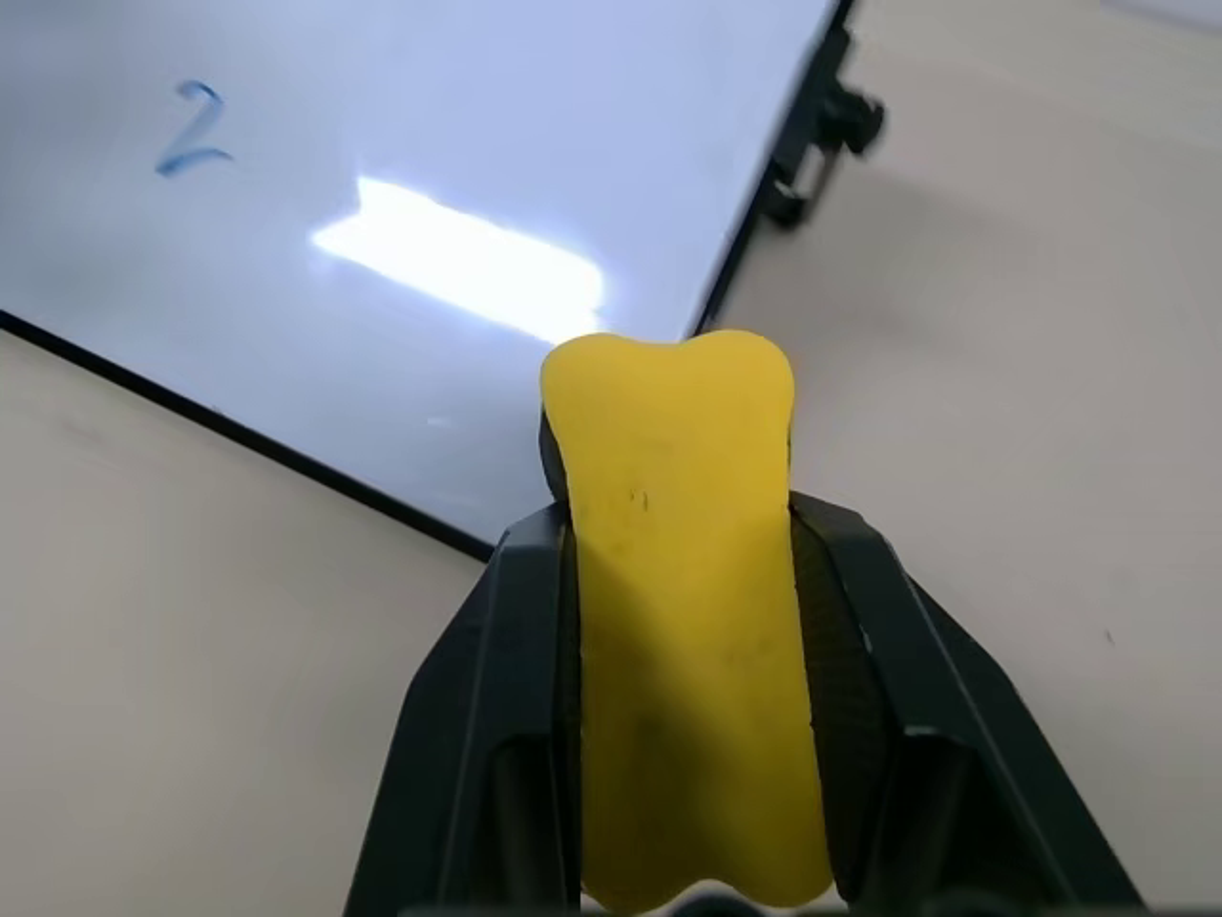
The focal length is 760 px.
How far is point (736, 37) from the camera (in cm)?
17.9
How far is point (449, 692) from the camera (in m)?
0.064
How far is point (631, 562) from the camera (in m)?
0.085
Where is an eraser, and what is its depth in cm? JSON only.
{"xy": [678, 612], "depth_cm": 8.3}
